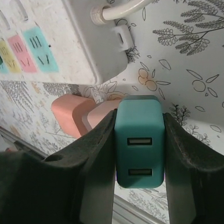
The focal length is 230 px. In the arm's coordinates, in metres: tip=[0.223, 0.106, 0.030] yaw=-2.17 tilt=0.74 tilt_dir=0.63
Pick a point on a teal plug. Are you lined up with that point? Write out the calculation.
Teal plug: pixel (138, 149)
Where the gripper would land if it went straight down: (157, 103)
Gap right in the picture ≈ 0.022 m, after correcting for the viewing angle (in raw pixels, the point is left of the landing spot)
Gap up in the picture ≈ 0.010 m, after correcting for the viewing angle (in raw pixels, the point is below the landing spot)
Picture right, in the arm's axes = (cos(yaw), sin(yaw)) = (cos(-2.17), sin(-2.17)) = (-0.564, -0.826)
Picture up, in the arm's axes = (-sin(yaw), cos(yaw)) = (0.826, -0.564)
Move = gap right · picture right + gap up · picture up = 0.022 · (-0.564, -0.826) + 0.010 · (0.826, -0.564) = (-0.004, -0.024) m
Goal = tip + move = (0.223, 0.106) + (-0.004, -0.024) = (0.219, 0.082) m
Distance to move = √((-0.004)² + (-0.024)²) = 0.024 m
Lined up (within 0.02 m)? 0.024 ≥ 0.02, so no
